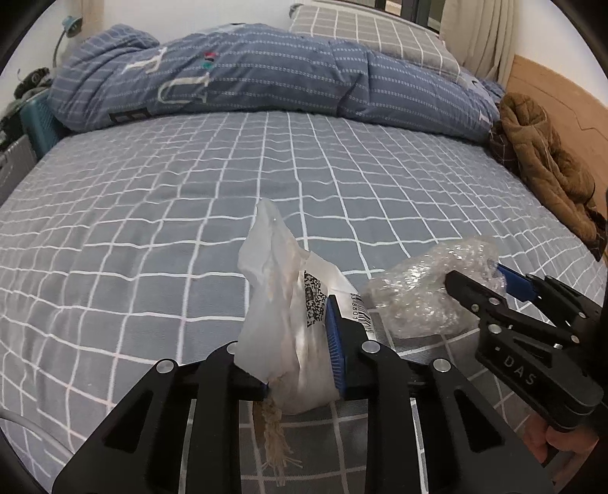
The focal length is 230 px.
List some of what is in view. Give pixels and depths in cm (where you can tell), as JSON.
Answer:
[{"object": "white plastic mailer bag", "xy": [281, 304]}, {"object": "bubble wrap", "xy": [422, 295], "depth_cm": 13.6}, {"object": "brown jacket", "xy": [543, 159]}, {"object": "rolled blue quilt", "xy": [266, 76], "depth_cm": 43.1}]

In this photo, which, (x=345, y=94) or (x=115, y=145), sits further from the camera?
(x=345, y=94)

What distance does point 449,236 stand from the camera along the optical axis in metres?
0.24

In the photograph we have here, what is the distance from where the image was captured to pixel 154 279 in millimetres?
165

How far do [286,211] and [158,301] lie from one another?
15.4 cm

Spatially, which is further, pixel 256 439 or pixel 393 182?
pixel 393 182

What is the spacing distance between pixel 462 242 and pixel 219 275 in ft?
0.65

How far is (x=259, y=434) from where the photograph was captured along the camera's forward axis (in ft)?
0.35

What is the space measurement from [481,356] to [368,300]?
95 millimetres

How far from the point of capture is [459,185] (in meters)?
0.36

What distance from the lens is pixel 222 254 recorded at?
0.19 metres

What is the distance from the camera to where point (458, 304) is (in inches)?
5.20

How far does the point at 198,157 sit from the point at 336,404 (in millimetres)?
365

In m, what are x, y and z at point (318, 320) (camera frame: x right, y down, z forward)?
(0.007, 0.032, 0.102)

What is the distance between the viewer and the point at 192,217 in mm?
222

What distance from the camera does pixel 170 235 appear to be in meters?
0.20

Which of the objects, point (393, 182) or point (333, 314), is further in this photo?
point (393, 182)

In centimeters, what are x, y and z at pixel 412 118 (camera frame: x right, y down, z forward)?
(31.2, -37.2, 53.4)
